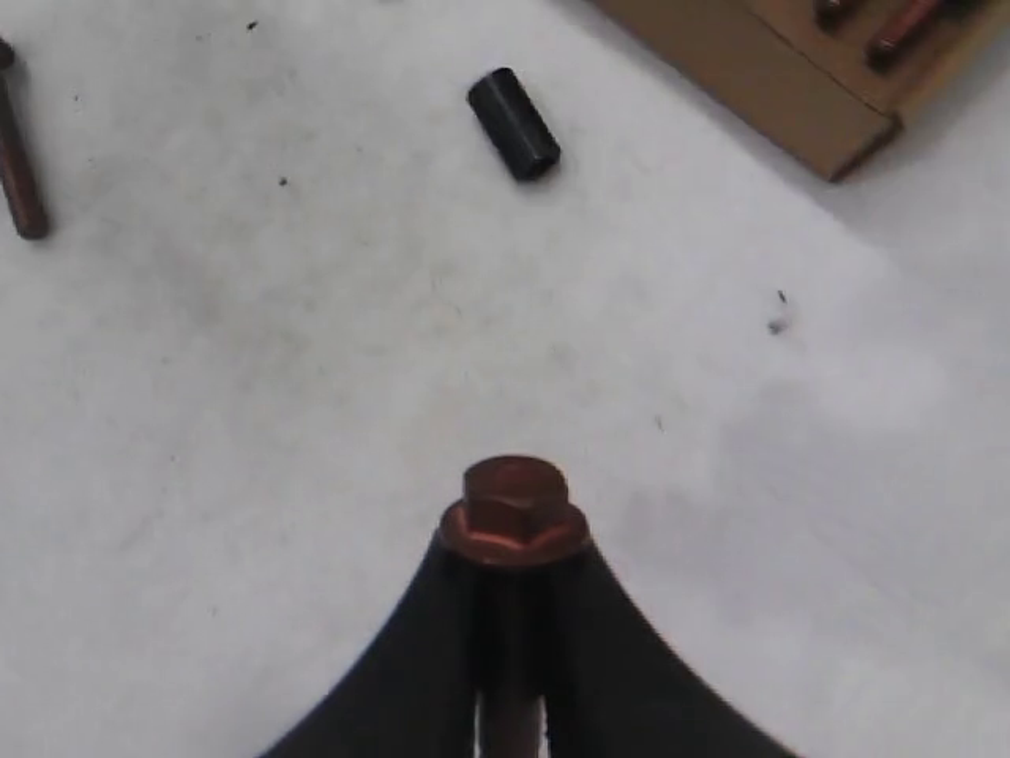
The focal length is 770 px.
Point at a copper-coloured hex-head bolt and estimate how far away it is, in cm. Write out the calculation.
Location: (513, 520)
Edges: (442, 520), (572, 504)
Apparent size = √((572 - 442)² + (520 - 504)²) = 131 px
True size ≈ 1.7 cm
Depth = focal length · true size / apparent size = 770 · 1.7 / 131 = 10.0 cm
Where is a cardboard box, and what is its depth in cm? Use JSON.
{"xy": [800, 82], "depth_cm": 22.7}
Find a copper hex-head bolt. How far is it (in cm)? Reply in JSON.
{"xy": [29, 217], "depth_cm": 25.2}
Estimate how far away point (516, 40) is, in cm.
25.5
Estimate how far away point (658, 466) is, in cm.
25.3
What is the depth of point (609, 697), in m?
0.074
